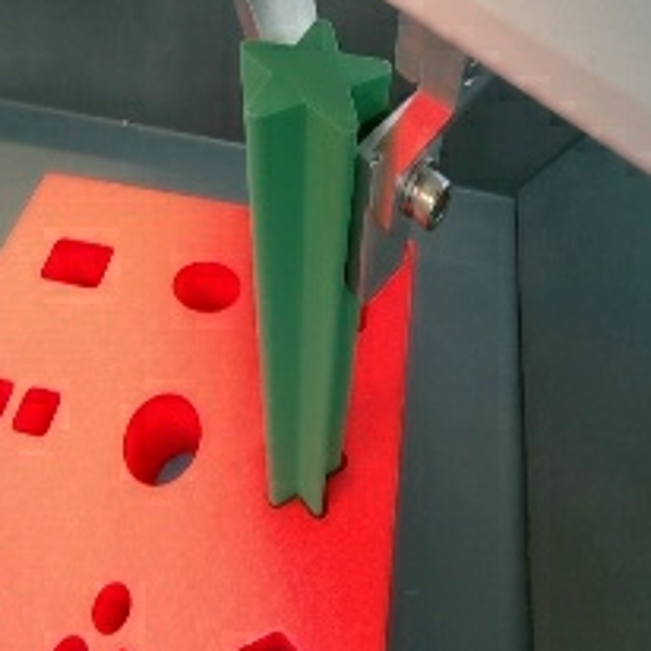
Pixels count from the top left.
Q: Say the depth of pixel <30, 39>. A rough figure will do.
A: 38 centimeters
Q: Say the depth of pixel <311, 317>. A rough figure will do.
A: 15 centimeters
Q: Estimate depth: pixel <279, 415>. A rough figure will do.
A: 18 centimeters
Q: Which one is less deep in the scene, pixel <197, 643> or pixel <263, 134>?
A: Pixel <263, 134>
